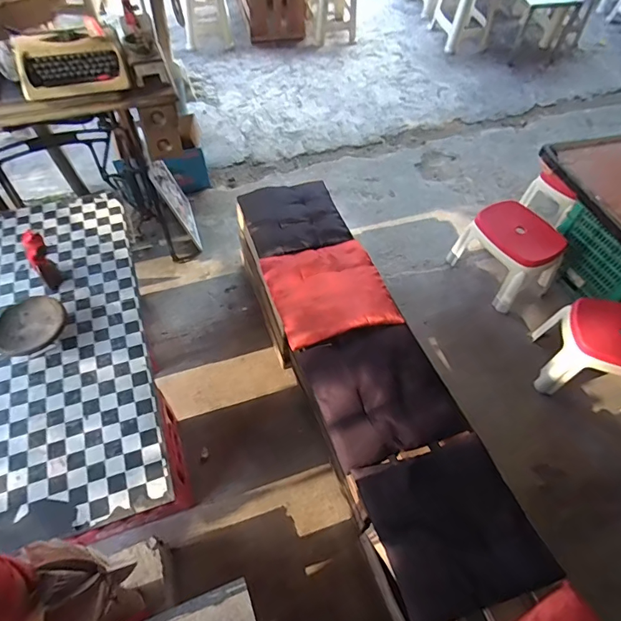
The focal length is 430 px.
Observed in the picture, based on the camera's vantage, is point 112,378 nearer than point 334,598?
Yes

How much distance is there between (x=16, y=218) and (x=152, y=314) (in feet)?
2.04

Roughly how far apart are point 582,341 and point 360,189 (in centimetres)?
129.1

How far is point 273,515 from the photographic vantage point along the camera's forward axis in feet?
4.51

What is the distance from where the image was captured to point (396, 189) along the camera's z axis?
2319 mm

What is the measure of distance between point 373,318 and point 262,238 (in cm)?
50.8

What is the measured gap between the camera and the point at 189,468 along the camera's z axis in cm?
145.6

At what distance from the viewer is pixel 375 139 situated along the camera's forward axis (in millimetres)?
2566

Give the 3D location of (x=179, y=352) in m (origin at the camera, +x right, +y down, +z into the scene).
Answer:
(-0.515, 0.165, 1.700)

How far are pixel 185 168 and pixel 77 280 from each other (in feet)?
3.51

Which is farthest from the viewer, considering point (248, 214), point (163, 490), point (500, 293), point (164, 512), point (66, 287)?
point (500, 293)

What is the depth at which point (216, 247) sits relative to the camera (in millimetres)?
2014

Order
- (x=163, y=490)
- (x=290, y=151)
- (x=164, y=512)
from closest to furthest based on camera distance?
(x=163, y=490), (x=164, y=512), (x=290, y=151)

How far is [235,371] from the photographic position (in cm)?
168.9

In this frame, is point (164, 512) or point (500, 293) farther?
point (500, 293)

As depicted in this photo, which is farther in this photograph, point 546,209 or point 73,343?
point 546,209

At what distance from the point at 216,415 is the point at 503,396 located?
1.18 metres

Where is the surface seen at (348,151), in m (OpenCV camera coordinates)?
(0.222, -0.918, 2.508)

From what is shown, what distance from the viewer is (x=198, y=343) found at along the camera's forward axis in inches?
68.19

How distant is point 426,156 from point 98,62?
1733 millimetres

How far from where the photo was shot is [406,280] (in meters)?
1.97

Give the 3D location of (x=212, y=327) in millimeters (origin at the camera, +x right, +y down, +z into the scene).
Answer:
(-399, 68, 1775)

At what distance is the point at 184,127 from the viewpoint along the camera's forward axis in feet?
7.32
